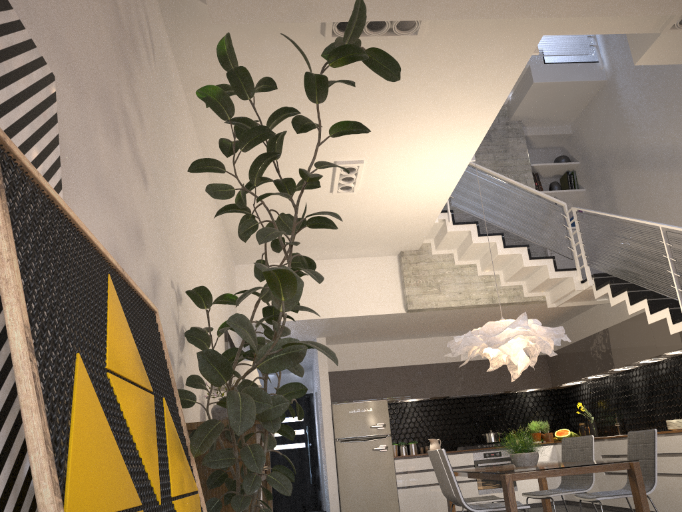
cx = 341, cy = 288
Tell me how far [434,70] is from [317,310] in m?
4.16

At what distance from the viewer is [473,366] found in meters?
9.37

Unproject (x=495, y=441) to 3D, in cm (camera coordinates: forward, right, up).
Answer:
(896, 234, -232)

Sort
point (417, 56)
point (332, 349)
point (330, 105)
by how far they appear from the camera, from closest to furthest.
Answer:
1. point (417, 56)
2. point (330, 105)
3. point (332, 349)

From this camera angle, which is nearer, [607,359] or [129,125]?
[129,125]

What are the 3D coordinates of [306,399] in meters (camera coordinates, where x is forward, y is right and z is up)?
(12.21, -0.72, -2.30)

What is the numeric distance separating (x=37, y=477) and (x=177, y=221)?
9.24 feet

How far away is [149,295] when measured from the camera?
2.73 m

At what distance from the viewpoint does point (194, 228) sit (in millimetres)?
4316

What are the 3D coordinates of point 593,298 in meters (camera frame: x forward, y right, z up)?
(7.83, 3.36, -0.13)

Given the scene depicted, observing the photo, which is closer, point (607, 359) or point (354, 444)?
point (607, 359)

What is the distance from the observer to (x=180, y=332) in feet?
11.4

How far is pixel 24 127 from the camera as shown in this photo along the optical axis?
1.38m

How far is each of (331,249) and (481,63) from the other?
12.4 ft

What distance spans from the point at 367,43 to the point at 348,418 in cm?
588

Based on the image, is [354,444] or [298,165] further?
[354,444]

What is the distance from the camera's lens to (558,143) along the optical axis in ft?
30.2

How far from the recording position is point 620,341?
739 cm

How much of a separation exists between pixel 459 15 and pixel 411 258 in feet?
15.0

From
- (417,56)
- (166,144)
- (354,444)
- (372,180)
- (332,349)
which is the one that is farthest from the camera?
(332,349)

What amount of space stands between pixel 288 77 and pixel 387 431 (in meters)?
5.80

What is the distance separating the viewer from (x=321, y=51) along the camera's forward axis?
397 centimetres

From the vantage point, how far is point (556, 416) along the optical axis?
9585mm
